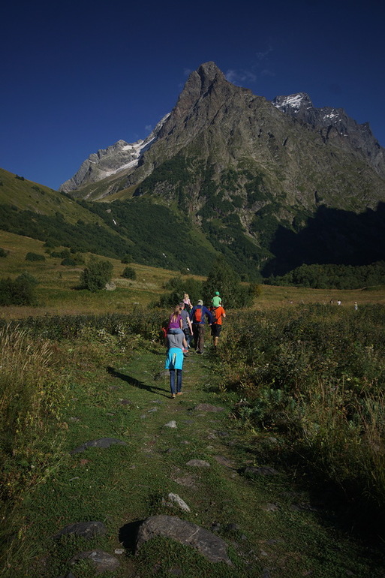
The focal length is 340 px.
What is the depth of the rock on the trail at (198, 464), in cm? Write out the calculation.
Edges: (186, 463), (210, 465)
Real span ≈ 36.3 cm
Span in the image = √((210 - 186)² + (465 - 463)²) = 24 px
Distance = focal length · real span / span in the image = 340 · 36.3 / 24 = 514.2 cm
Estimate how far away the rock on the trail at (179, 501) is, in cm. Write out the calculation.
Edges: (169, 493), (189, 512)
Real span ≈ 32.3 cm
Span in the image = √((189 - 169)² + (512 - 493)²) = 28 px
Distance = focal length · real span / span in the image = 340 · 32.3 / 28 = 392.2 cm
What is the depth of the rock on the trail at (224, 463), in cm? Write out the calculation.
Edges: (214, 456), (234, 468)
Real span ≈ 36.3 cm
Span in the image = √((234 - 214)² + (468 - 456)²) = 23 px
Distance = focal length · real span / span in the image = 340 · 36.3 / 23 = 536.6 cm
